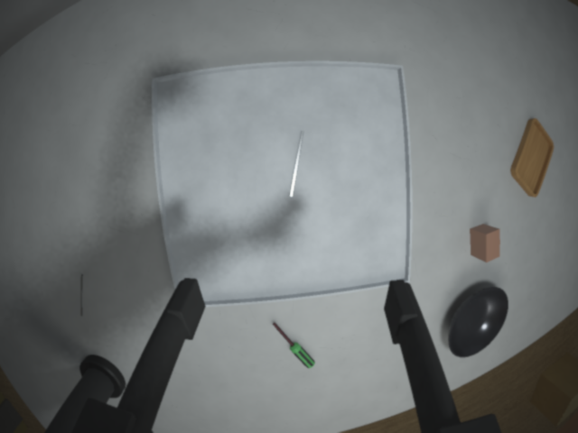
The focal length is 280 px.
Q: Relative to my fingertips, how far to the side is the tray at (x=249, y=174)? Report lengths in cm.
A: 6.3 cm to the left
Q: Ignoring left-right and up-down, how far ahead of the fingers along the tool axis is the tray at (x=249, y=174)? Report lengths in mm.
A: 205 mm
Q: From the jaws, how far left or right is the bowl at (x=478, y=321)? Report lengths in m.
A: 0.317 m to the right
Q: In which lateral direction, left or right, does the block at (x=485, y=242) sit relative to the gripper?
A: right
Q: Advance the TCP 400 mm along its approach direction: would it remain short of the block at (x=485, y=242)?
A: nope
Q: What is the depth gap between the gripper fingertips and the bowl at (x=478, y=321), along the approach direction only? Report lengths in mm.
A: 184 mm
